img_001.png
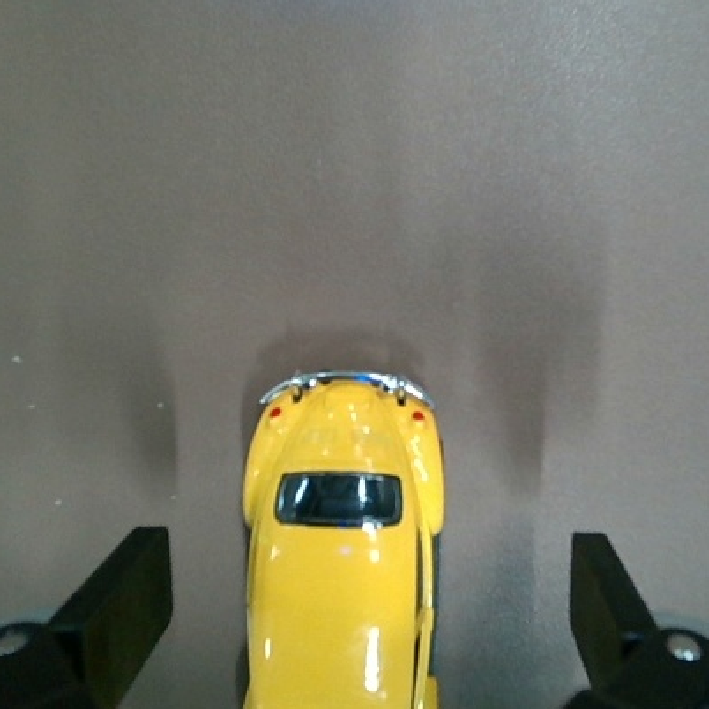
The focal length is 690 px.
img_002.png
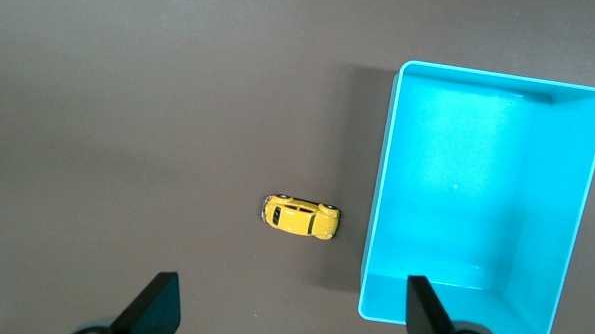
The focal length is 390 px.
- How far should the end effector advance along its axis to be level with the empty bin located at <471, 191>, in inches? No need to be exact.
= 15
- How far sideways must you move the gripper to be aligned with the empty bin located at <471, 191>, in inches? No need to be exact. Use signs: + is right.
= 9
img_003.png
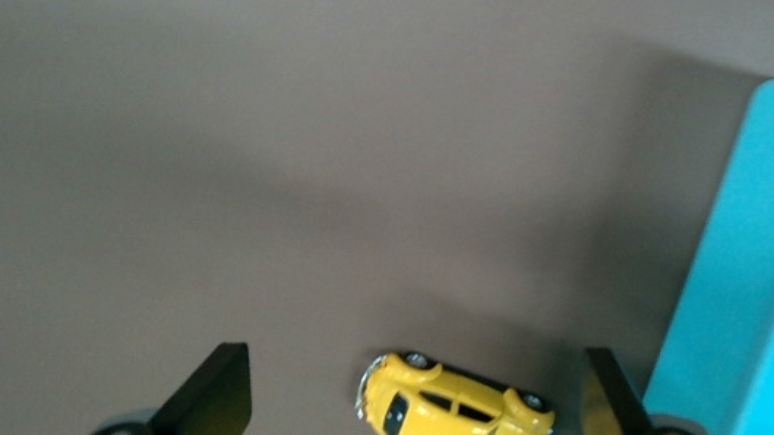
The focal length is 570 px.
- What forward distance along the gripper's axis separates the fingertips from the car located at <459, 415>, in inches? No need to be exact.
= 5
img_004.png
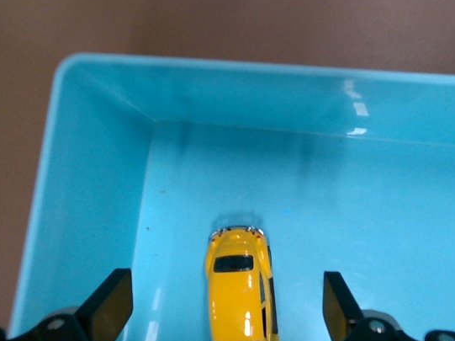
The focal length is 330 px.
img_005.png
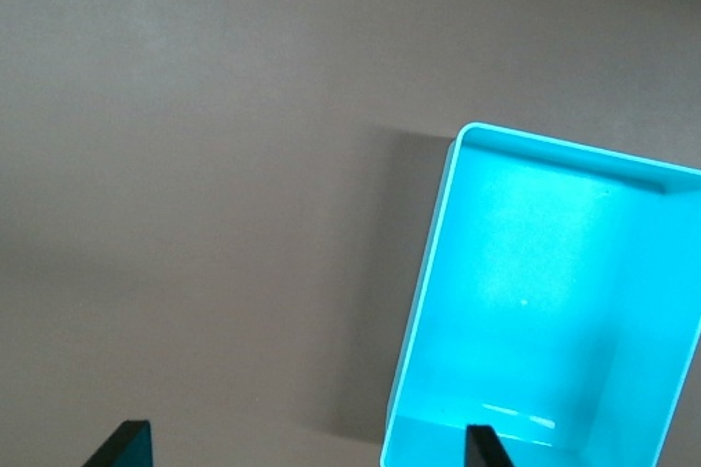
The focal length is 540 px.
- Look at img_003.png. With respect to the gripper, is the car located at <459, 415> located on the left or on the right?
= right
